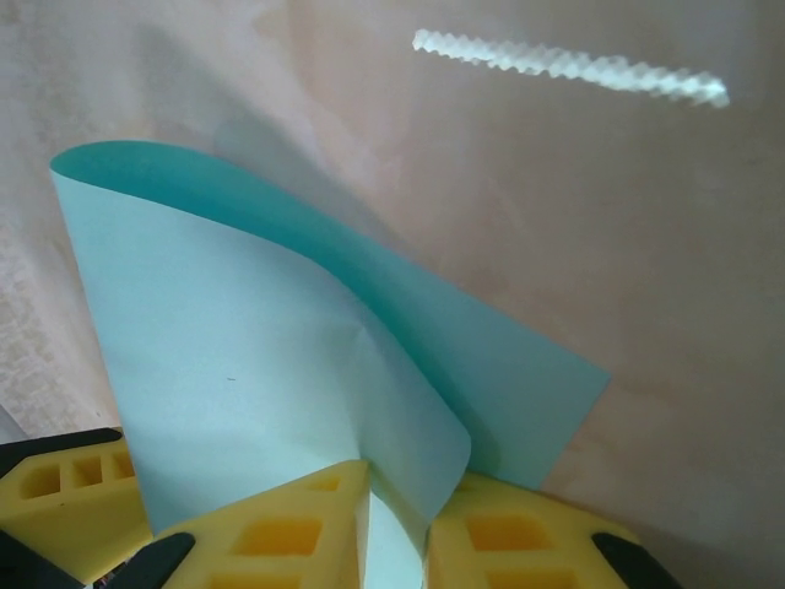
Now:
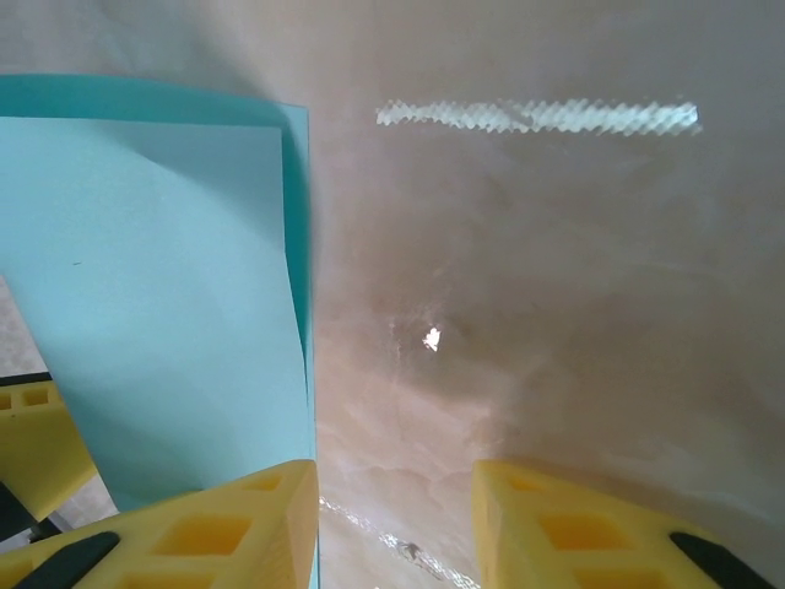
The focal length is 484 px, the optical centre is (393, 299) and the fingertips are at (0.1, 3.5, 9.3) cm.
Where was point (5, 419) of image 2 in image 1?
[53, 508]
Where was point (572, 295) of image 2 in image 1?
out of view
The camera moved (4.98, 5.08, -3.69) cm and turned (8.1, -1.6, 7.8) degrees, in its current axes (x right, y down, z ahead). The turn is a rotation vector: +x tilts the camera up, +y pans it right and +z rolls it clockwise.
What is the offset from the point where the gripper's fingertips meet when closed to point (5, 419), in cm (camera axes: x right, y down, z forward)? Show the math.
Match in image 1: (53, 508)
Lens distortion: small
Without the rotation = (53, 508) rotated by (-8.1, 1.6, -7.8) degrees = (84, 638)
Parallax in y = 638 − 419 = 219 px
Pixels from centre = 638 − 299 = 339 px
Depth = (focal length × move down − pixels from centre × move ahead) / parallax = (484 × 5.08 − 339 × (-3.69)) / 219 = (2458.72 − (-1250.91)) / 219 = 3709.63 / 219 = 16.9 cm
Right of the camera ≈ -13.7 cm
Down from the camera ≈ 4.2 cm
Offset = (right, down, depth) − fingertips = (-13.7, 4.2, 16.9) − (0.1, 3.5, 9.3) = (-13.8, 0.7, 7.6) cm
Would the fingertips close on that exact spot? no
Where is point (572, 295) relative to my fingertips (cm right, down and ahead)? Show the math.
Match in image 1: out of view, so can't triangulate
Depth ≈ 7.4 cm
Right of the camera = (x − centre x) × depth / focal length = (572 − 393) × 7.4 / 484 = 2.7 cm
Down from the camera = (y − centre y) × depth / focal length = (295 − 299) × 7.4 / 484 = -0.1 cm
Offset = (right, down, depth) − fingertips = (2.7, -0.1, 7.4) − (0.1, 3.5, 9.3) = (2.6, -3.6, -1.9) cm
Would the fingertips close on that exact spot? no
